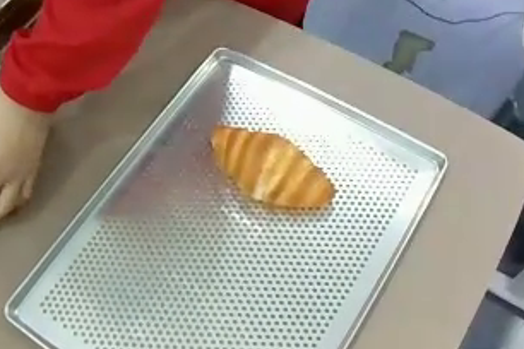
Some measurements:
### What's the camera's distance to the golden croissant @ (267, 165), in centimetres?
62.1 centimetres

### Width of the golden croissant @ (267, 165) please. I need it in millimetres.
70 millimetres

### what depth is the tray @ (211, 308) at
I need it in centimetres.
60.5 centimetres

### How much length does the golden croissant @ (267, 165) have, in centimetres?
13.1 centimetres

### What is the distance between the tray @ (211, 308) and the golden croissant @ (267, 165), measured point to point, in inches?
6.1 inches

